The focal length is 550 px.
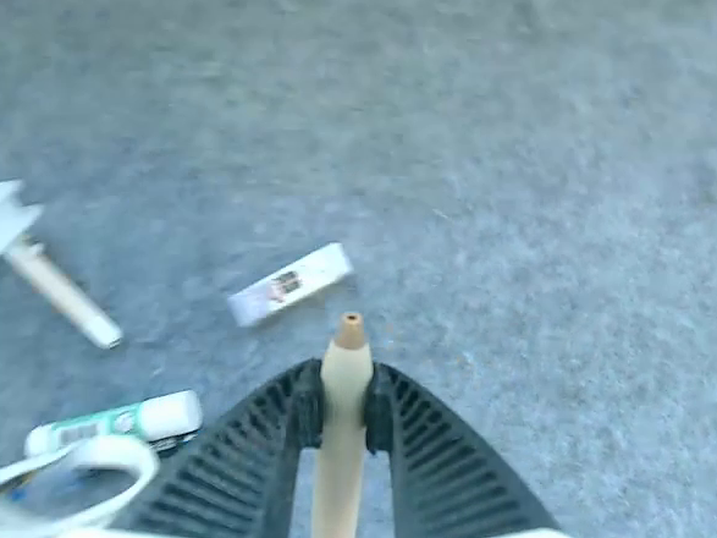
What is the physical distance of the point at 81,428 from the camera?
271 mm

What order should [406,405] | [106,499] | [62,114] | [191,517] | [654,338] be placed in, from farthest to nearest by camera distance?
1. [62,114]
2. [106,499]
3. [654,338]
4. [406,405]
5. [191,517]

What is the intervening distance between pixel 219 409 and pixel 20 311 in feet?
0.41

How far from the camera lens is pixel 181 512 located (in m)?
0.08

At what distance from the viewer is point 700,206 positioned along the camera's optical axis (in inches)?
10.09

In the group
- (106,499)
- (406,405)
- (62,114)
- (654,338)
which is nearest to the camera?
(406,405)

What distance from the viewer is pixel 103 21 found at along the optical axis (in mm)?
319

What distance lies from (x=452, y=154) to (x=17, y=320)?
0.25 metres

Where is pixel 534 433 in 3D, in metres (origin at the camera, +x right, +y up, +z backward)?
(0.082, -0.077, -0.254)

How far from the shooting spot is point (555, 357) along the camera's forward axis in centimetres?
25.7

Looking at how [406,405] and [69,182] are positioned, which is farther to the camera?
[69,182]

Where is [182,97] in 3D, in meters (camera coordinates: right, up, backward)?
(-0.096, 0.093, -0.306)

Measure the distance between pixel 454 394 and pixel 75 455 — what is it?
0.18m

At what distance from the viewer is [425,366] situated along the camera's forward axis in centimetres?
26.5

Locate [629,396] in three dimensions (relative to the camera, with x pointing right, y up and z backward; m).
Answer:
(0.125, -0.059, -0.249)

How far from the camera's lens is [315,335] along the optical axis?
27.5 centimetres

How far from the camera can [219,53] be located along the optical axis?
1.002 feet

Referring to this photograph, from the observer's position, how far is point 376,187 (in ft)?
0.92

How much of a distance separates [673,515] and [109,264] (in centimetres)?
30.0

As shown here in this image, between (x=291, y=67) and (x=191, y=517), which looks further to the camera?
(x=291, y=67)

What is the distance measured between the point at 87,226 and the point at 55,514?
149mm

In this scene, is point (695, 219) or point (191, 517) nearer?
point (191, 517)
